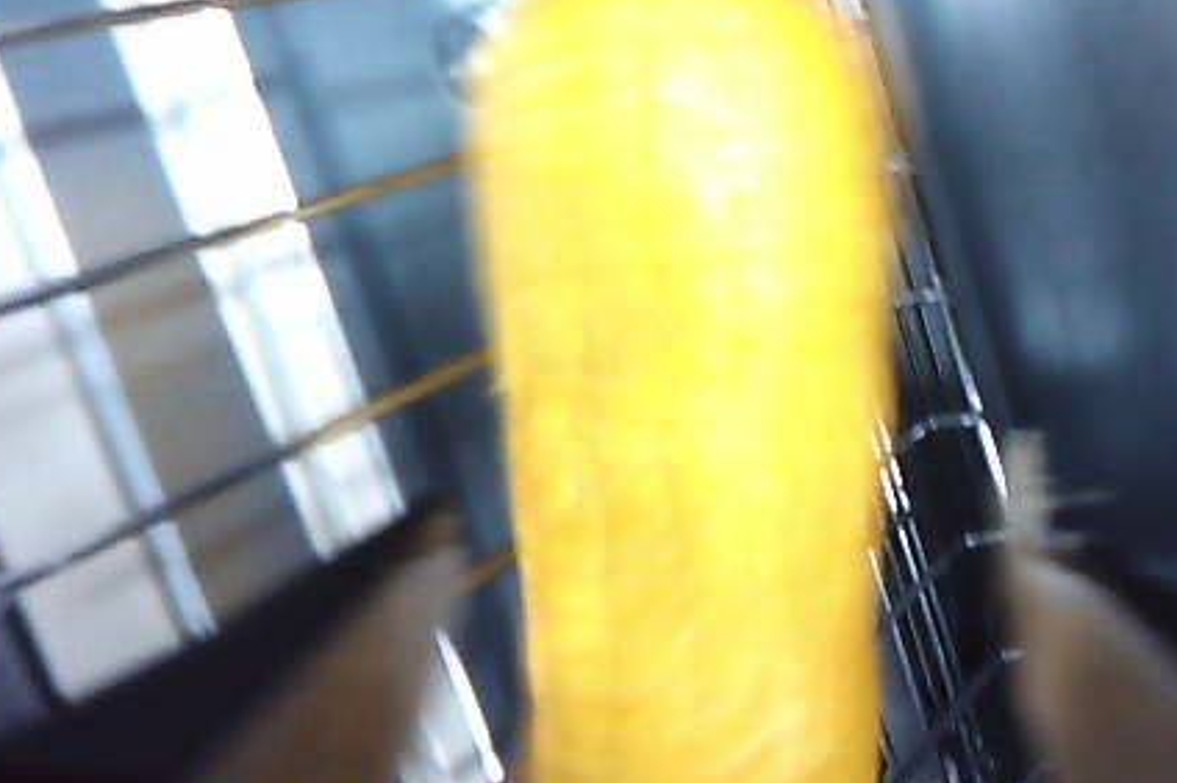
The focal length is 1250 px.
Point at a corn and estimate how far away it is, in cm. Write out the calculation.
Position in the image: (692, 456)
Opposite edges: (505, 451), (892, 414)
Size in pixels = sqrt((892 - 505)**2 + (451 - 414)**2) = 389 px
Real size ~ 4.4 cm
Distance = focal length * real size / size in pixels = 1250 * 4.4 / 389 = 14.1 cm
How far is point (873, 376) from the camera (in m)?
0.14
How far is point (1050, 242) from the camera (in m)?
0.29
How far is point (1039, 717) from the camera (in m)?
0.12
